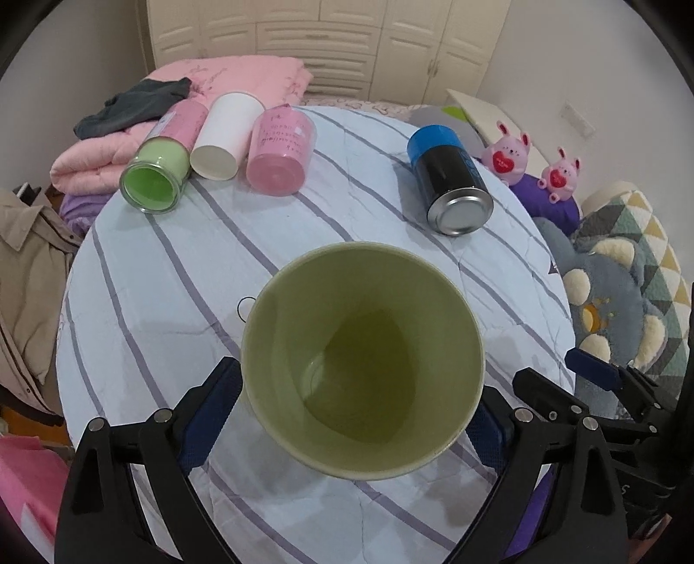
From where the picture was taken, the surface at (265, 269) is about 19.9 centimeters away.
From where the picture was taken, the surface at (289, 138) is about 20.3 centimeters away.
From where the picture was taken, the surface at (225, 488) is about 12.0 centimeters away.
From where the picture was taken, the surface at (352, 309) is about 12.4 centimeters away.
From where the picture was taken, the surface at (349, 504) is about 12.6 centimeters away.
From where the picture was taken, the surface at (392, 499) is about 12.9 centimeters away.
